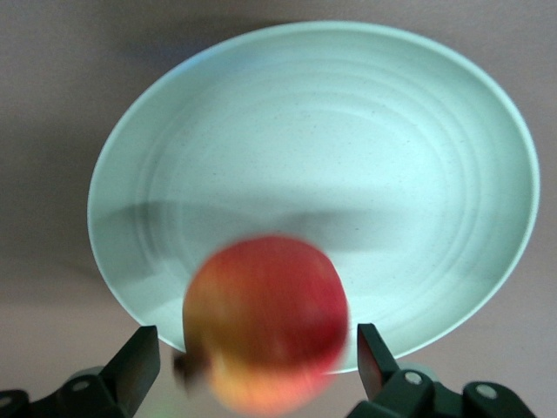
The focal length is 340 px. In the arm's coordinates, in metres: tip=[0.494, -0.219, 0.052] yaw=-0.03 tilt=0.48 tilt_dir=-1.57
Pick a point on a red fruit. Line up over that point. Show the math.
Red fruit: at (265, 308)
Where the gripper would land: (258, 333)
Error right in the image: about 0.004 m
Error up in the image: about 0.026 m
Image right, in the arm's axes = (cos(yaw), sin(yaw)) = (cos(-0.03), sin(-0.03)) = (1.000, -0.030)
Image up, in the arm's axes = (-sin(yaw), cos(yaw)) = (0.030, 1.000)
Move = error right * image right + error up * image up = 0.004 * (1.000, -0.030) + 0.026 * (0.030, 1.000) = (0.005, 0.026) m
Goal = tip + move = (0.494, -0.219) + (0.005, 0.026) = (0.499, -0.193) m
Distance to move = sqrt(0.005^2 + 0.026^2) = 0.026 m
Lined up before moving (within 0.02 m)? 0.026 >= 0.02, so no
